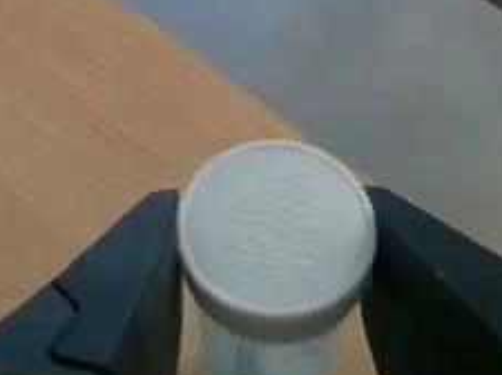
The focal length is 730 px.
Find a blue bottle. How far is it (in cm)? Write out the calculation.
Position in the image: (277, 246)
Opposite edges: (199, 303), (369, 273)
Size in pixels = √((369 - 199)² + (303 - 273)²) = 173 px
Real size ≈ 2.1 cm
Depth = focal length · real size / size in pixels = 730 · 2.1 / 173 = 8.9 cm
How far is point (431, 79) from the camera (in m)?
1.489
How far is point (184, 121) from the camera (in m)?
0.182
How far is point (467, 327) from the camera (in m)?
0.068
